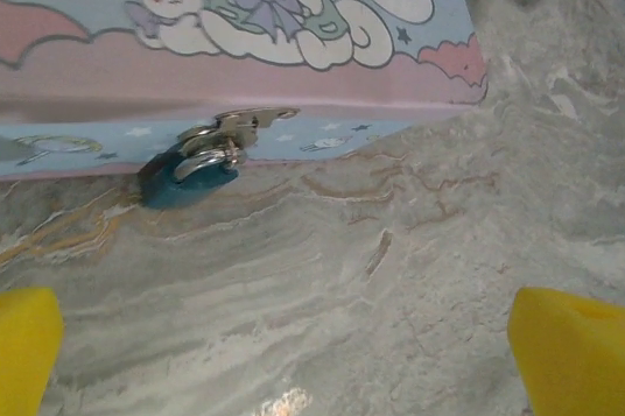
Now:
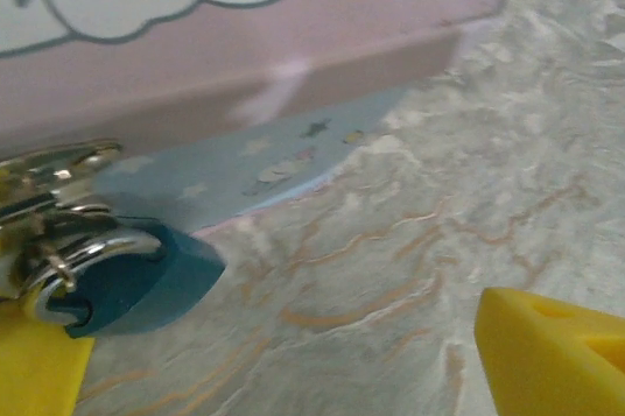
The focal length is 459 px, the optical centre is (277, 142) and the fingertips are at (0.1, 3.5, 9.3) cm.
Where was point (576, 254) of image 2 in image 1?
[475, 216]
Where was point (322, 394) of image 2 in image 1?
[314, 225]
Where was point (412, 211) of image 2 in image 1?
[388, 152]
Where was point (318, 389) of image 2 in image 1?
[312, 222]
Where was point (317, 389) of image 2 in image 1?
[312, 222]
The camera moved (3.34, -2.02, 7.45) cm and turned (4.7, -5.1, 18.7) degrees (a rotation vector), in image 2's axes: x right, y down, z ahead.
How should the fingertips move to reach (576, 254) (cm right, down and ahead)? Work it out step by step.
Same point in image 1: (475, 216)
Lens distortion: small
Without the rotation = (475, 216) rotated by (-4.7, 5.1, -18.7) degrees = (548, 180)
Parallax in y = 180 − 254 = -74 px
Pixels from centre = 180 − 142 = 38 px
Depth = (focal length × move down − pixels from centre × move ahead) / parallax = (459 × (-2.02) − 38 × 7.45) / (-74) = (-927.18 − 283.1) / (-74) = -1210.28 / (-74) = 16.4 cm
Right of the camera = (x − centre x) × depth / focal length = (576 − 277) × 16.4 / 459 = 10.7 cm
Down from the camera = (y − centre y) × depth / focal length = (254 − 142) × 16.4 / 459 = 4.0 cm
Offset = (right, down, depth) − fingertips = (10.7, 4.0, 16.4) − (0.1, 3.5, 9.3) = (10.6, 0.5, 7.1) cm
Is that point where the fingertips would close? no
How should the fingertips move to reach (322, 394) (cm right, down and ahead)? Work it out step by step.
Same point in image 1: (314, 225)
Lens distortion: small
Without the rotation = (314, 225) rotated by (-4.7, 5.1, -18.7) degrees = (388, 242)
Parallax in y = 242 − 394 = -152 px
Pixels from centre = 242 − 142 = 100 px
Depth = (focal length × move down − pixels from centre × move ahead) / parallax = (459 × (-2.02) − 100 × 7.45) / (-152) = (-927.18 − 745) / (-152) = -1672.18 / (-152) = 11.0 cm
Right of the camera = (x − centre x) × depth / focal length = (322 − 277) × 11.0 / 459 = 1.1 cm
Down from the camera = (y − centre y) × depth / focal length = (394 − 142) × 11.0 / 459 = 6.0 cm
Offset = (right, down, depth) − fingertips = (1.1, 6.0, 11.0) − (0.1, 3.5, 9.3) = (1.0, 2.5, 1.7) cm
Is that point where the fingertips would close? no
